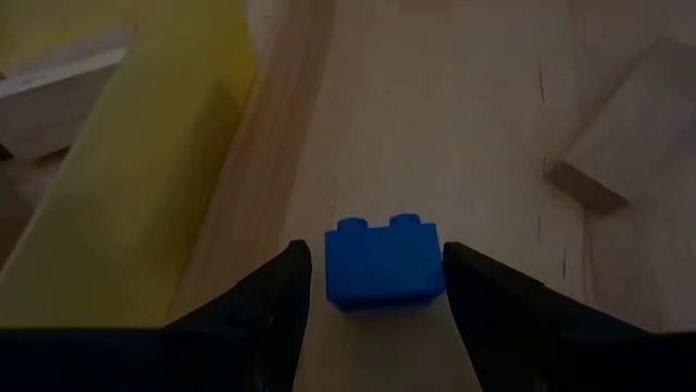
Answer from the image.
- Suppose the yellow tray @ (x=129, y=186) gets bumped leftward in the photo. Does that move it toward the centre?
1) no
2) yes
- 1)
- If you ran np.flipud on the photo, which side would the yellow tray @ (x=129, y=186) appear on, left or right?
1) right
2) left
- 2)
